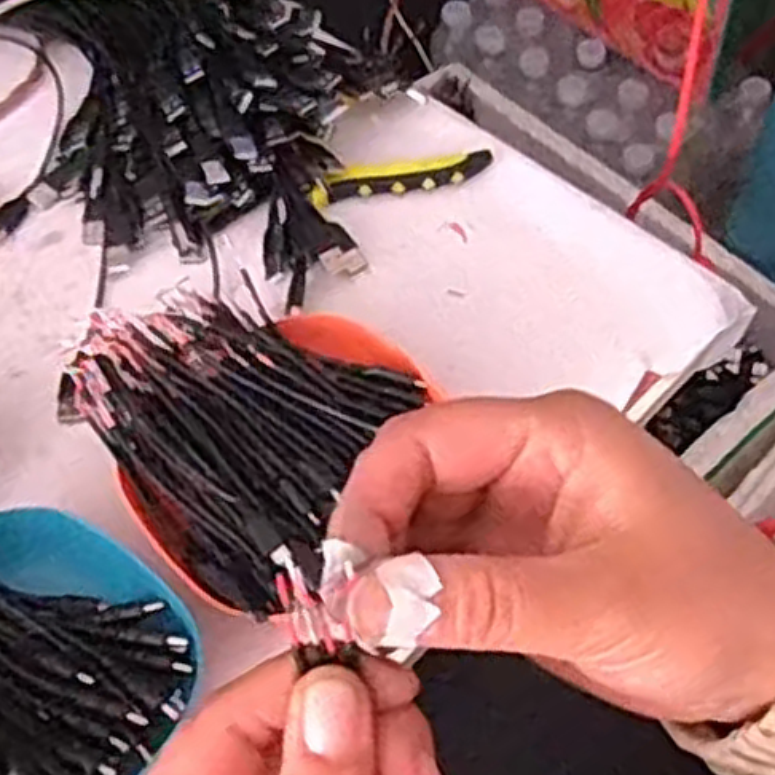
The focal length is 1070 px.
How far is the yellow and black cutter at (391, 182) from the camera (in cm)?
60.5
